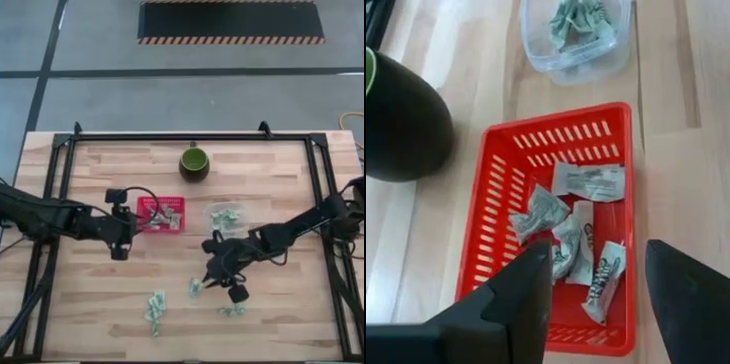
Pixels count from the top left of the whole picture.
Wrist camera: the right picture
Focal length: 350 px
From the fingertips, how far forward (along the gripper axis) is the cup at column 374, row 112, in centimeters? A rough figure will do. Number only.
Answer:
17
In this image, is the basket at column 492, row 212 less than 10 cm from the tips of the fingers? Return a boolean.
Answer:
false
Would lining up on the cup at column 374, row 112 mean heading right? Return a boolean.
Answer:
false
